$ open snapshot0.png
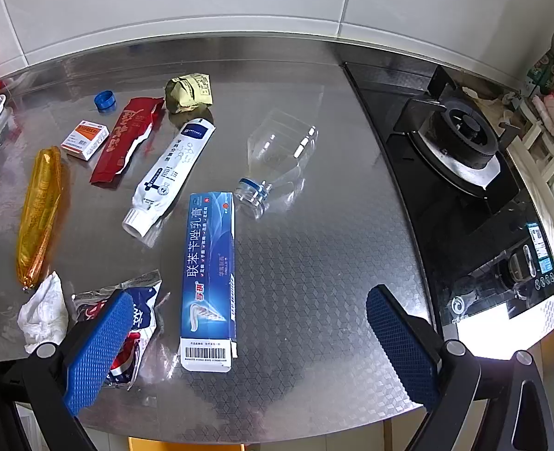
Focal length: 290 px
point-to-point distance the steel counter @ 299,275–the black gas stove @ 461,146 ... 27.9 centimetres
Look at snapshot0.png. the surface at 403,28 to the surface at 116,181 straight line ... 50.8 centimetres
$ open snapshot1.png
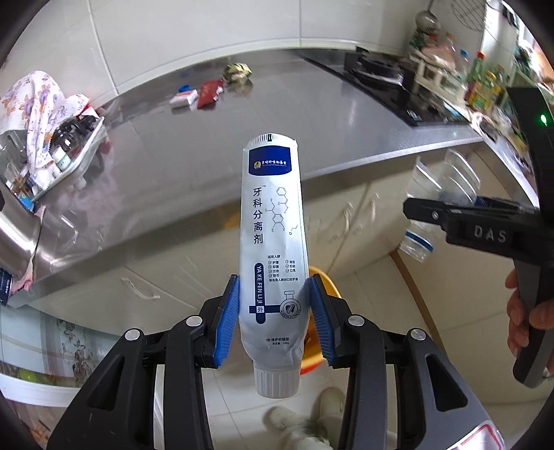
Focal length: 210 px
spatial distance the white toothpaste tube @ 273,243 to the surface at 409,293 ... 102.9 centimetres
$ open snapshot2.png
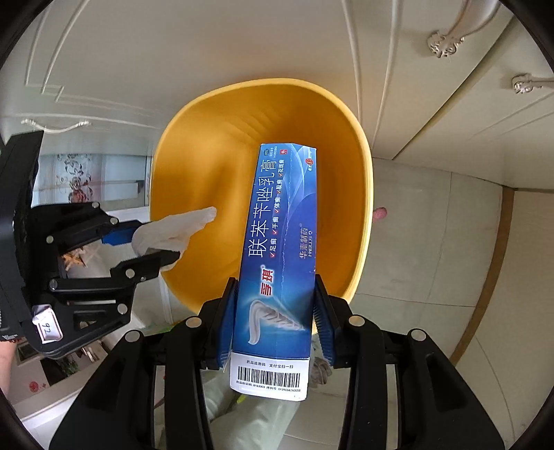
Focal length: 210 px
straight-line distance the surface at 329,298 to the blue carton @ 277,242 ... 3.8 centimetres
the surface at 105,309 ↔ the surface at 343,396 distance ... 94.9 centimetres
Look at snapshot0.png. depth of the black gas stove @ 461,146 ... 31.4 centimetres
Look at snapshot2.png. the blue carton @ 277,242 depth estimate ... 10.9 centimetres
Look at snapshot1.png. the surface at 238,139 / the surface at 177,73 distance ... 41.5 centimetres
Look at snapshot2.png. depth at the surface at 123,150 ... 51.4 centimetres
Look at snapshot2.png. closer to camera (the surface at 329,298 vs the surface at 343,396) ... the surface at 329,298
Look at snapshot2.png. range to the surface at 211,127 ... 20.4 centimetres
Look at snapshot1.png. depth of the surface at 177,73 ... 43.6 centimetres
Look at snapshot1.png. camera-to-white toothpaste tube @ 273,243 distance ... 11.1 centimetres
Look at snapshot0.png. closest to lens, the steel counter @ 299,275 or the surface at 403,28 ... the steel counter @ 299,275
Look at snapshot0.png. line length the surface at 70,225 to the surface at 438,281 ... 39.3 centimetres
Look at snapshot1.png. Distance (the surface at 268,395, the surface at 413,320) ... 100.3 centimetres
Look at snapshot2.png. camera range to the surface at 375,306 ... 57.2 centimetres
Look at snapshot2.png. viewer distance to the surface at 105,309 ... 8.6 centimetres
